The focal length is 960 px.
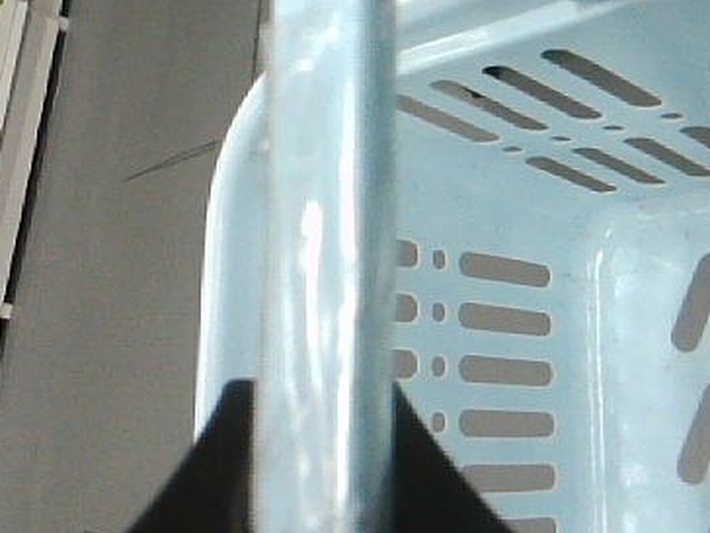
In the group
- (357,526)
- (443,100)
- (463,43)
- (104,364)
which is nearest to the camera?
(357,526)

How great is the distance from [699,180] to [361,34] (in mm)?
235

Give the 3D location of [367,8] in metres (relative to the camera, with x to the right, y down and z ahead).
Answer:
(0.001, -0.026, 0.097)

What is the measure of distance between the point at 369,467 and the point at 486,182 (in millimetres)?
231

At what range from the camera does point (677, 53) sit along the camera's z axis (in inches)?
8.70

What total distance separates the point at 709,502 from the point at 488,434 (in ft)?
0.23

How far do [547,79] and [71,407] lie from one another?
87.52 inches

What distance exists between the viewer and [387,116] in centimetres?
9.4

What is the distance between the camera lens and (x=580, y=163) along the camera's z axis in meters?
0.30

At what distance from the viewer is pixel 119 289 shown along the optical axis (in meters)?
2.29

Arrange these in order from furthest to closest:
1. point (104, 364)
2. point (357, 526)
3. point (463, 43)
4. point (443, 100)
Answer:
point (104, 364) → point (443, 100) → point (463, 43) → point (357, 526)

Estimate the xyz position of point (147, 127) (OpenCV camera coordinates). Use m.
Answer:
(-0.523, -0.348, 2.396)

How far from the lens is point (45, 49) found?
9.201 feet

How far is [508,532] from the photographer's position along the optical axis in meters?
0.09

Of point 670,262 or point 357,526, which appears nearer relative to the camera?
point 357,526

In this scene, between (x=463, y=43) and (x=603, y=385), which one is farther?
(x=603, y=385)

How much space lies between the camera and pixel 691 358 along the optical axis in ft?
1.05

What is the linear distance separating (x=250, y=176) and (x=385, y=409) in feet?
0.59

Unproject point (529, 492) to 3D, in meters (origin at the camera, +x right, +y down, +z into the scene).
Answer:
(0.057, 0.073, 0.324)

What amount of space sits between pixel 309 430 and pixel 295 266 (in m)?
0.02

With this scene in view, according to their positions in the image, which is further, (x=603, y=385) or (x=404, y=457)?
(x=603, y=385)

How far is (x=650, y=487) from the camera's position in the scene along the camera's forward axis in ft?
1.06

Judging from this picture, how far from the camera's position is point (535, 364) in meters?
0.33
